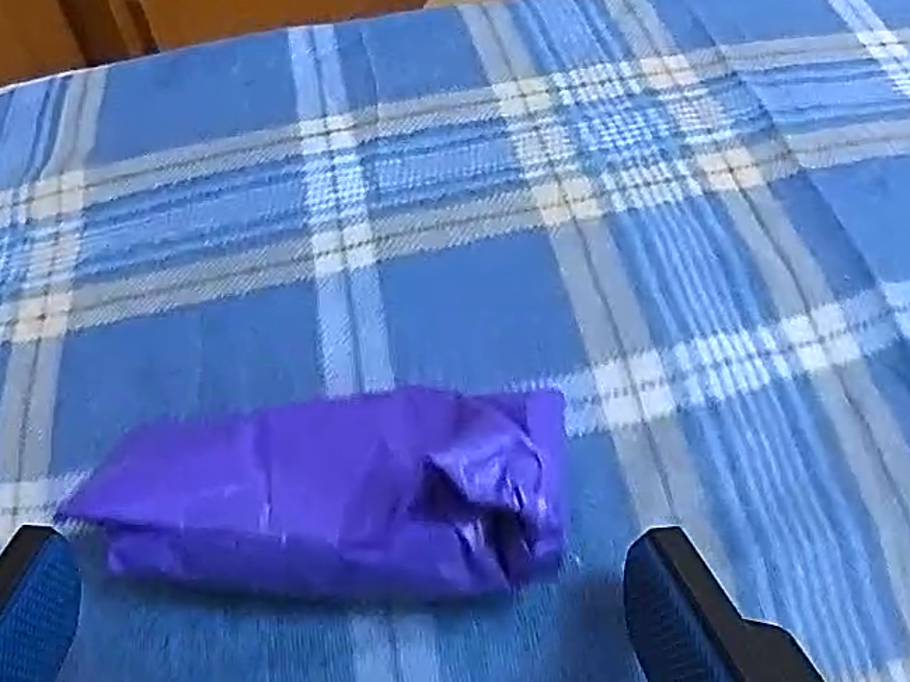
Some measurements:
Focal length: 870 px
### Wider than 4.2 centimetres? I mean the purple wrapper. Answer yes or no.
no

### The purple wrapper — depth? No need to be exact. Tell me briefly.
Along the camera's viewing axis, the purple wrapper is 11 centimetres out.

